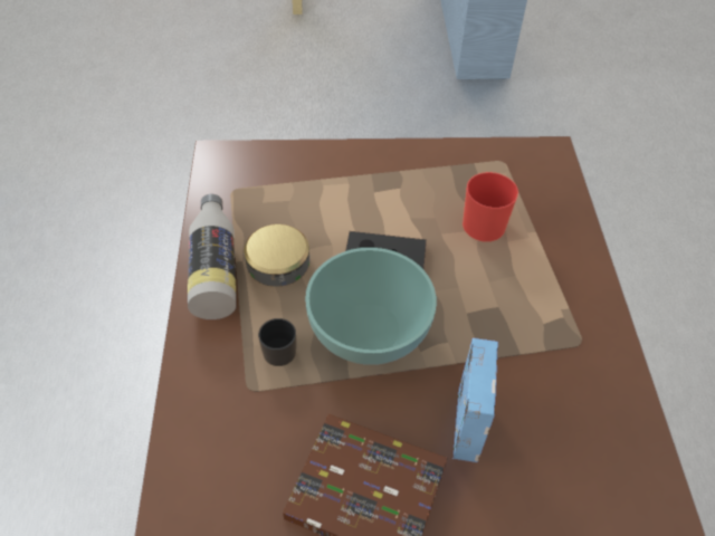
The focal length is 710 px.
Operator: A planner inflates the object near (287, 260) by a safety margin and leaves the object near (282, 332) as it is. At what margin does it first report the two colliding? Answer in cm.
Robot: 7.5
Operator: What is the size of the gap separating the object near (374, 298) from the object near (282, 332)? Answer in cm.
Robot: 1.9
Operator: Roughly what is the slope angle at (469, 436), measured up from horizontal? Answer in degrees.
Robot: 90
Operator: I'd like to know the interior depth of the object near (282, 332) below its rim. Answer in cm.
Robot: 3.8
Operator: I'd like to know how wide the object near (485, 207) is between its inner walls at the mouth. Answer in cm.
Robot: 6.6
